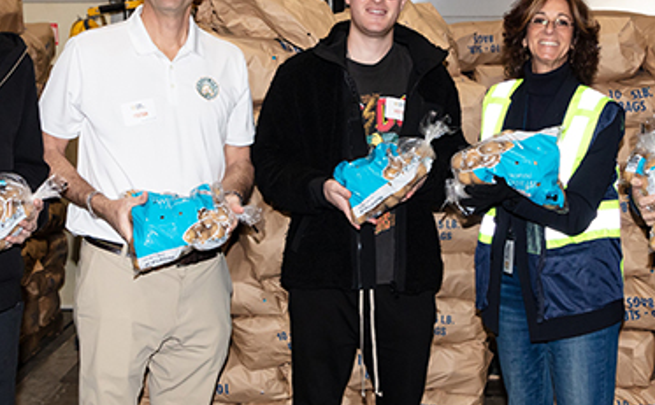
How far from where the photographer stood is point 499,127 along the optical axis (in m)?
2.77

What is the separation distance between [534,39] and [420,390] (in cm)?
118

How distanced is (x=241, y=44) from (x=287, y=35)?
176 mm

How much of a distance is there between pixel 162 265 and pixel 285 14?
117 cm

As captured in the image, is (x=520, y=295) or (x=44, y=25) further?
(x=44, y=25)

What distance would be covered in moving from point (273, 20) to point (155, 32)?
694 millimetres

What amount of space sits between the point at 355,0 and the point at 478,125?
84cm

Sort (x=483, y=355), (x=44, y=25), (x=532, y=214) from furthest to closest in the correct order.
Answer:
(x=44, y=25), (x=483, y=355), (x=532, y=214)

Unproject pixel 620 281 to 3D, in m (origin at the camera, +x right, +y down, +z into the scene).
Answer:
(0.89, 0.24, 2.65)

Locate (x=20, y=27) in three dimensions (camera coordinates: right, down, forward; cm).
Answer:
(-192, -111, 588)

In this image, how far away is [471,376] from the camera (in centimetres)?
344

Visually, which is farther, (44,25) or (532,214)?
(44,25)

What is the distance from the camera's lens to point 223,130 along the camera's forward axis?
2934mm

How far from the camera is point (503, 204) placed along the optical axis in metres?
2.69

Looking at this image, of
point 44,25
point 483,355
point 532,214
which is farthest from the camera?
point 44,25

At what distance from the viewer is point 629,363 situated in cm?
333

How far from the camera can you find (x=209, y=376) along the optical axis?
301cm

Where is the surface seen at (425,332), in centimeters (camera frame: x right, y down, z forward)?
(32, 42, 288)

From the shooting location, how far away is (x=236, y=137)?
297 cm

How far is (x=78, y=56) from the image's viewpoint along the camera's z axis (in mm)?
2814

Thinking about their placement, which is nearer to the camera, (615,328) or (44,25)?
(615,328)

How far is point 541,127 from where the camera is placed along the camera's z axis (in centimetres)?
269

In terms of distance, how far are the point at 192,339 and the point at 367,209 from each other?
0.80 meters
